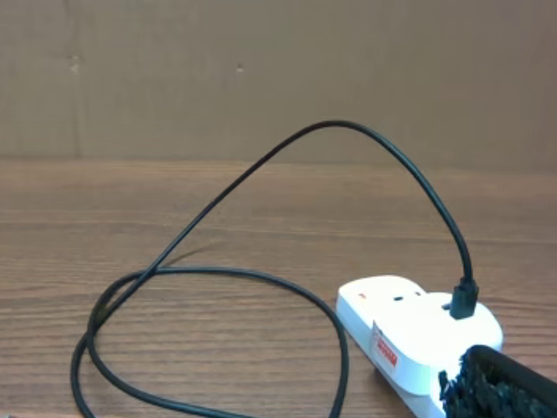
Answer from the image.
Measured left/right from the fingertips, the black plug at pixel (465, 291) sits 14.2 centimetres right.
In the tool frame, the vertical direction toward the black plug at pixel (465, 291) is down.
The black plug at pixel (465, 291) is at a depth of 28.6 centimetres.
